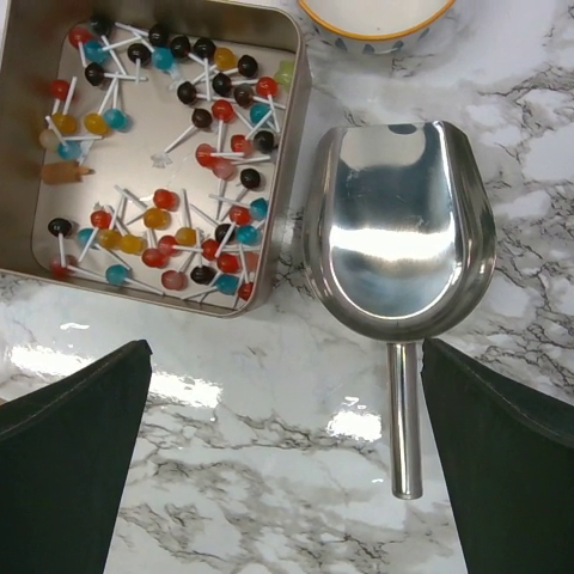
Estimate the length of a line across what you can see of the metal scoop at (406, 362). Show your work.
Actual span ≈ 23.7 cm
Opposite edges: (392, 126), (414, 497)
Span in pixels = √((414 - 392)² + (497 - 126)²) = 372 px
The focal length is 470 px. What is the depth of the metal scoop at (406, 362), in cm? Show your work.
Depth = focal length × actual span / span in pixels = 470 × 23.7 / 372 = 29.9 cm
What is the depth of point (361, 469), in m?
0.334
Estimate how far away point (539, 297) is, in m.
0.319
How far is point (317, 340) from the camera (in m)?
0.333
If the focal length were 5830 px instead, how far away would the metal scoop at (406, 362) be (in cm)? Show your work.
Depth = focal length × actual span / span in pixels = 5830 × 23.7 / 372 = 371.4 cm
